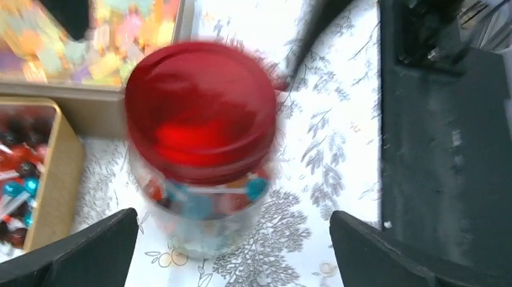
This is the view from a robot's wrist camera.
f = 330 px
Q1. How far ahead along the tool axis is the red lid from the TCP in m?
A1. Something like 0.019m.

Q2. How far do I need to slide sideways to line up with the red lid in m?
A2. Around 0.012m left.

